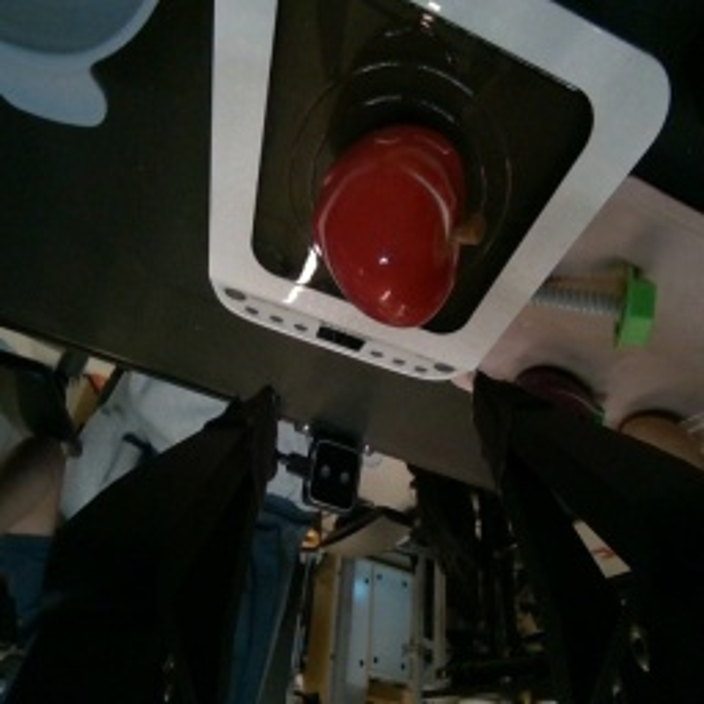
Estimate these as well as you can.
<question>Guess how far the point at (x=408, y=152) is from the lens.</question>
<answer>16.8 cm</answer>
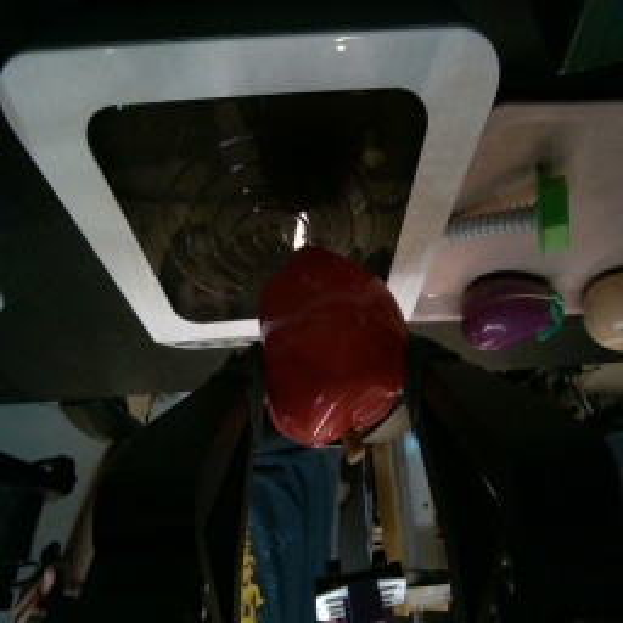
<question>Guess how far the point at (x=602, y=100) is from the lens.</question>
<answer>17.3 cm</answer>
